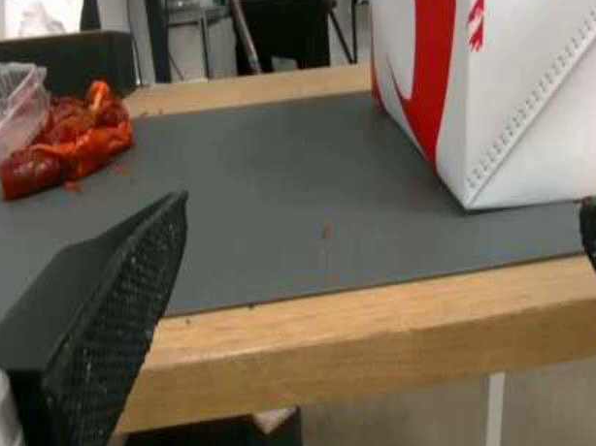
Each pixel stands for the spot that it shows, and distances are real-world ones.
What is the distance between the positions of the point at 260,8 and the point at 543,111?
2.741m

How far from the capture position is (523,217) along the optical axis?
0.235 meters

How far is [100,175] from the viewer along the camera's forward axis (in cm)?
40.4

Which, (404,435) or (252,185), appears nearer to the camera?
(252,185)

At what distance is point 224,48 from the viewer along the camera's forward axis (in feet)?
7.858

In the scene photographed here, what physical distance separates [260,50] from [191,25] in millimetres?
1065

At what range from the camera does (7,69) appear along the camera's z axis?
1.393 feet

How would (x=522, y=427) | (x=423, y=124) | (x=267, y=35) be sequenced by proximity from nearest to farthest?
1. (x=423, y=124)
2. (x=522, y=427)
3. (x=267, y=35)

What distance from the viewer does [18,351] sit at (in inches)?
2.99

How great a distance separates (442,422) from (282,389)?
1.185 m

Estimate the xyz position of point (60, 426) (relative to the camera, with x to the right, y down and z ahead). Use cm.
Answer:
(-3.5, 2.3, 7.5)

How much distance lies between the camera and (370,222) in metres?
0.254

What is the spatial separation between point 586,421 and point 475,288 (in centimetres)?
125.6

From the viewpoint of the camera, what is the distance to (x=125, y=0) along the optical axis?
1.199 m

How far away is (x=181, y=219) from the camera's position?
0.122 meters

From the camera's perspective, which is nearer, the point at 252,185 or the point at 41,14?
the point at 252,185

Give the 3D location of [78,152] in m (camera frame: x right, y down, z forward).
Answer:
(-0.179, -0.044, 0.398)

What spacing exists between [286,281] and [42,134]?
11.41 inches

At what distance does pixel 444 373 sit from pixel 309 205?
13.0cm

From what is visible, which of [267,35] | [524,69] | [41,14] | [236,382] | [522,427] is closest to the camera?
[236,382]

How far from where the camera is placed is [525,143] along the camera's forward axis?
238 mm

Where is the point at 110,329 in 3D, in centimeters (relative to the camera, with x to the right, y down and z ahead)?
(-3.4, 1.4, 8.9)

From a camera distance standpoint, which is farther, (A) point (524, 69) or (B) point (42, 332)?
(A) point (524, 69)
